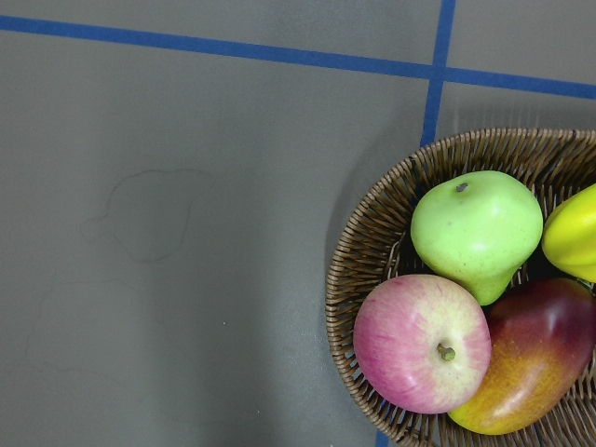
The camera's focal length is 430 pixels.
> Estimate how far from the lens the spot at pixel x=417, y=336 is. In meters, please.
0.249
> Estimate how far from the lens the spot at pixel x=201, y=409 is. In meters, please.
0.340
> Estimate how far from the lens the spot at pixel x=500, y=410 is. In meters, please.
0.262
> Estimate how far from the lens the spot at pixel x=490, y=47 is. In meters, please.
0.307
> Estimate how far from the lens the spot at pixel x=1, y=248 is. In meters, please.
0.328
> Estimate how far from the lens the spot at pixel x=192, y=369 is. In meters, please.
0.336
